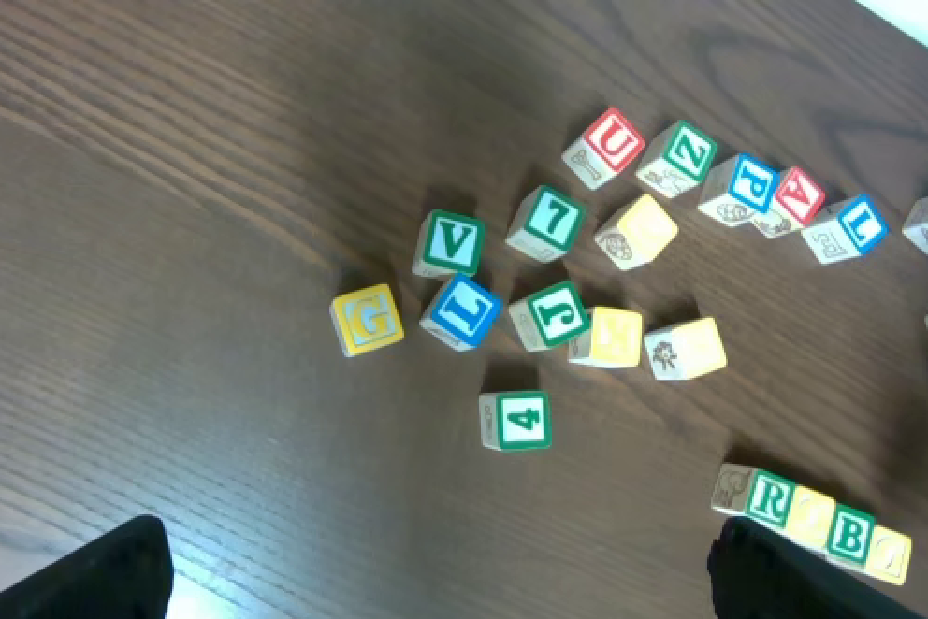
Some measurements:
> If someone at the camera is told to take the leftmost of the two, which do they pick, the blue-lettered cube near (459,318) or the block near (638,232)?
the blue-lettered cube
> Compared with panning left, does panning the camera right carry less or more chance of the block near (638,232) blocking the middle of the view?
more
> One statement says the yellow cube near (605,346) is right of the image centre; another says it is left. Which should be rejected, the second or the first?
the second
> If this photo were flipped top-to-bottom, on which side would the yellow cube near (605,346) appear, right or left?
right
